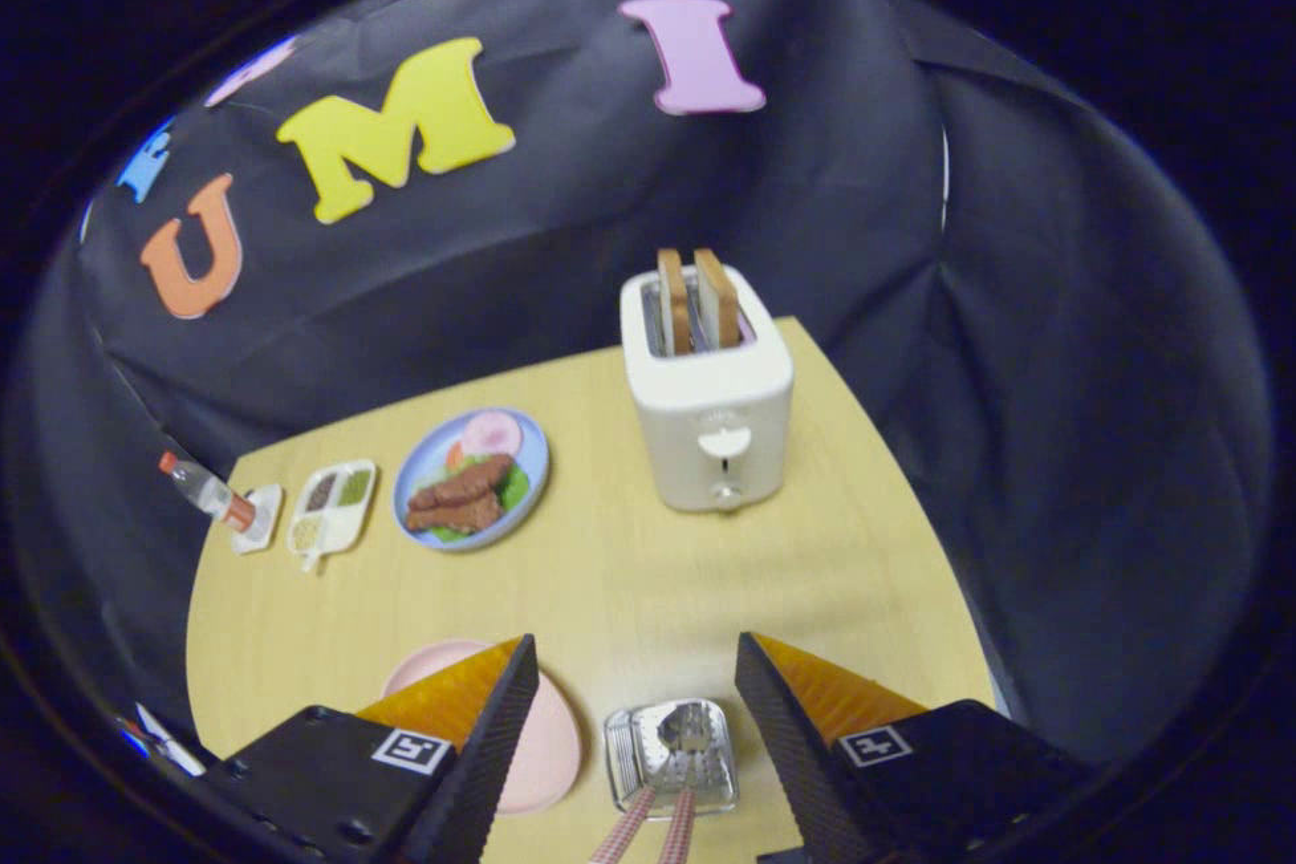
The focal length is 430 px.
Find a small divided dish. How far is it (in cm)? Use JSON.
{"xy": [336, 497], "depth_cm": 46.7}
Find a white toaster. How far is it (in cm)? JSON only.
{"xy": [714, 397], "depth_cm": 27.9}
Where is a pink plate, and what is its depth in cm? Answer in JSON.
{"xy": [548, 746], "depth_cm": 26.1}
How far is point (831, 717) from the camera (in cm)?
8.0
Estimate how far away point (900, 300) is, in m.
0.65
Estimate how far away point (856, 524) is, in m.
0.37
